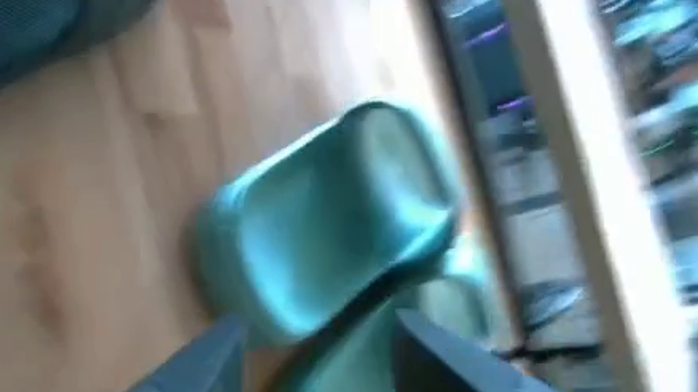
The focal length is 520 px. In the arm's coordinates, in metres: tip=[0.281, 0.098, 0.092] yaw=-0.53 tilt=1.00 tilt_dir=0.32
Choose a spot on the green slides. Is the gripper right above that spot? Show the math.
Green slides: at (333, 228)
Spot straight below the gripper: (78, 365)
Gap right in the picture: about 0.141 m
Gap up in the picture: about 0.087 m
Picture right, in the arm's axes = (cos(yaw), sin(yaw)) = (cos(-0.53), sin(-0.53)) = (0.863, -0.506)
Picture up, in the arm's axes = (-sin(yaw), cos(yaw)) = (0.506, 0.863)
Move = gap right * picture right + gap up * picture up = 0.141 * (0.863, -0.506) + 0.087 * (0.506, 0.863) = (0.166, 0.004) m
Goal = tip + move = (0.281, 0.098) + (0.166, 0.004) = (0.447, 0.102) m
Distance to move = sqrt(0.166^2 + 0.004^2) = 0.166 m
Lined up (within 0.02 m)? 0.166 >= 0.02, so no
